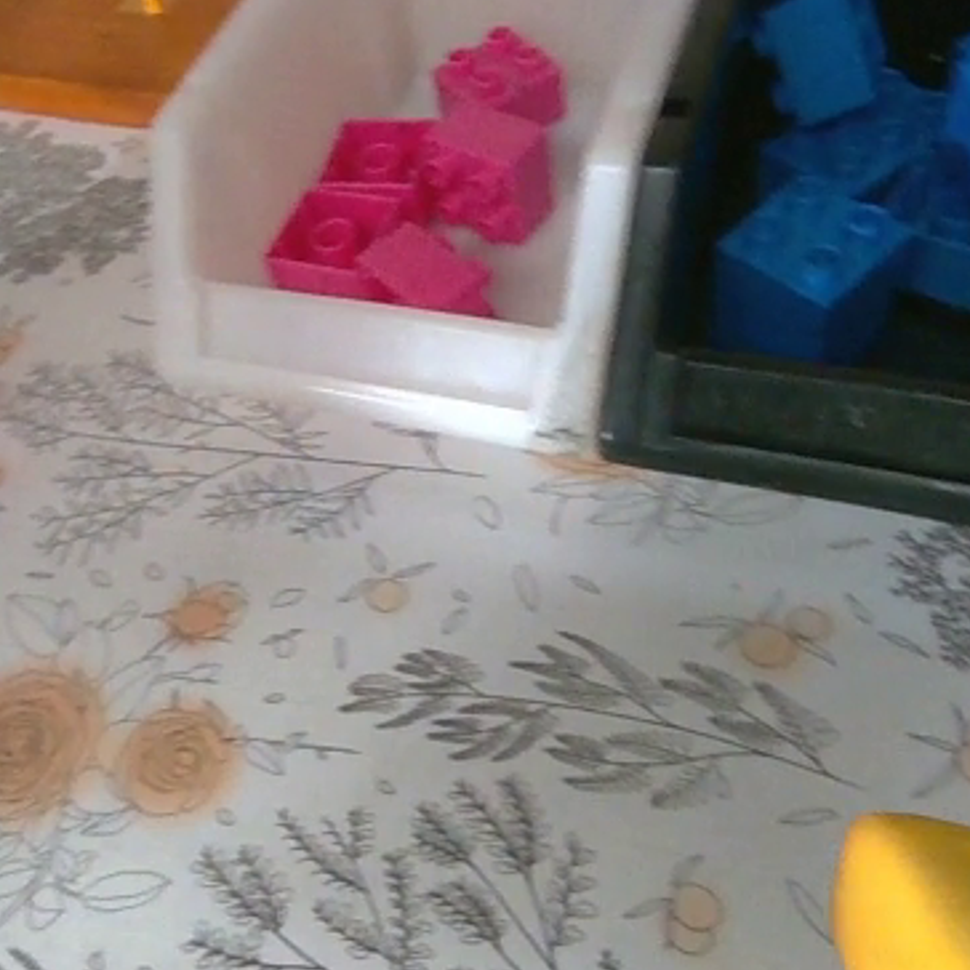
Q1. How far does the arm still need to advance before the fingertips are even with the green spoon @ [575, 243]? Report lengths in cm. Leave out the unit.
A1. no green spoon in view

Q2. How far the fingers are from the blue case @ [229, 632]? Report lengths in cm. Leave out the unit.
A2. not in the image

